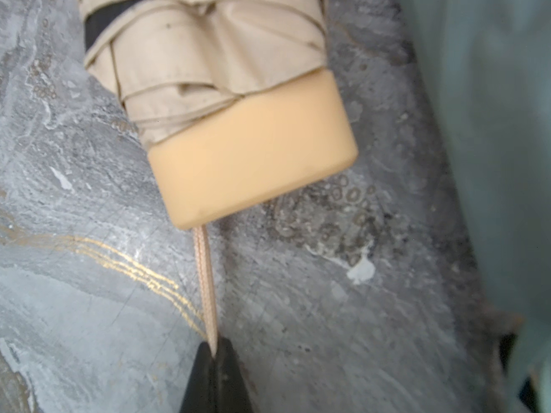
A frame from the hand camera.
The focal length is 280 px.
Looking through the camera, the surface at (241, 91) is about 6.2 cm away.
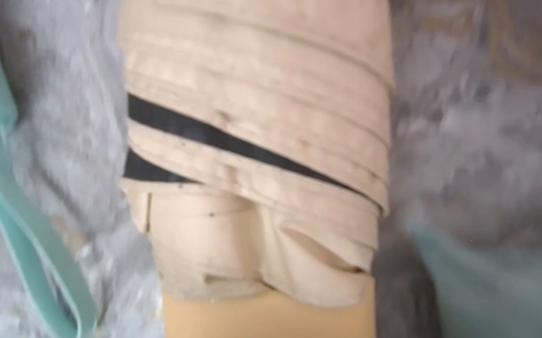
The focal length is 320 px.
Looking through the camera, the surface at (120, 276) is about 10.6 cm away.
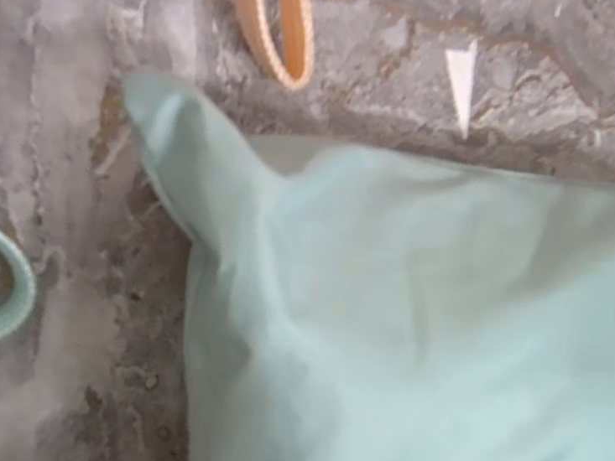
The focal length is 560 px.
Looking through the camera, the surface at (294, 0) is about 10.3 cm away.
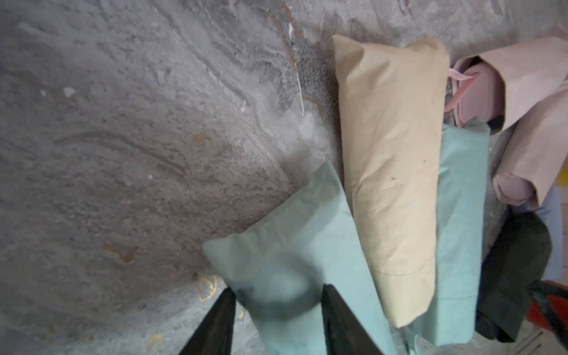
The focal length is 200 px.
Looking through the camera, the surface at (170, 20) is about 9.1 cm away.
